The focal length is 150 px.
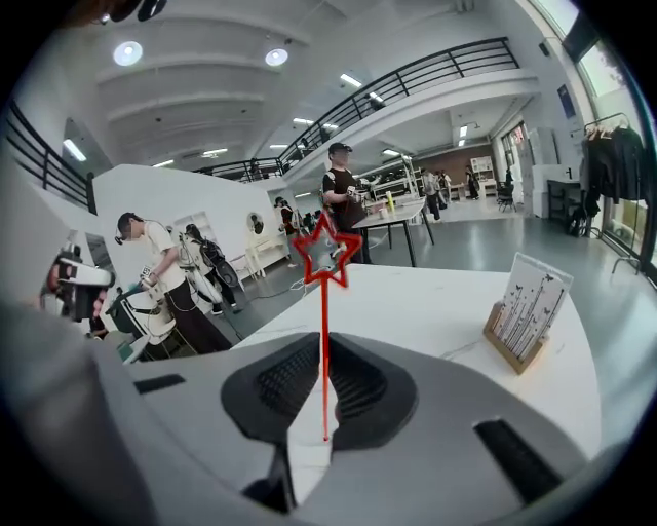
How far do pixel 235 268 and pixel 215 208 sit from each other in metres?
1.481

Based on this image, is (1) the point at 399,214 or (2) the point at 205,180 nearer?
(1) the point at 399,214

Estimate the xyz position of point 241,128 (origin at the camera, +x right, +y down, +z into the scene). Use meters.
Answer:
(-3.756, -5.771, 5.094)

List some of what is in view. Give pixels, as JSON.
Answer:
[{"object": "printed card", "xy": [527, 307]}, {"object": "star", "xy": [324, 253]}]

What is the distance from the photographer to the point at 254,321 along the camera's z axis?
1.865 meters

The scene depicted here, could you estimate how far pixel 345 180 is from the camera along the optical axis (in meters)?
1.642

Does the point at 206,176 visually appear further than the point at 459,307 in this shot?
Yes

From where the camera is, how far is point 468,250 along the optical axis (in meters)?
1.687

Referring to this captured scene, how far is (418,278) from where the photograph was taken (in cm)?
40.6

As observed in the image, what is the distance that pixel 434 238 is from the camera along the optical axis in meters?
2.421

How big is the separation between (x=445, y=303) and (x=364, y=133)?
4257 mm

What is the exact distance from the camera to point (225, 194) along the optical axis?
3.186 m

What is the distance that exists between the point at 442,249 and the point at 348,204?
1.567m

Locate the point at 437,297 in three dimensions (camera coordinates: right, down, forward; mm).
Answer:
(261, 89, 314)

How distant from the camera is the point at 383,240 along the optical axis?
315.3cm

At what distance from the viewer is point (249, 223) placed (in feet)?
12.053

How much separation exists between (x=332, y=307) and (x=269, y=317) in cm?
169.5

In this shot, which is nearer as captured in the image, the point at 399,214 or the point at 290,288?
the point at 399,214
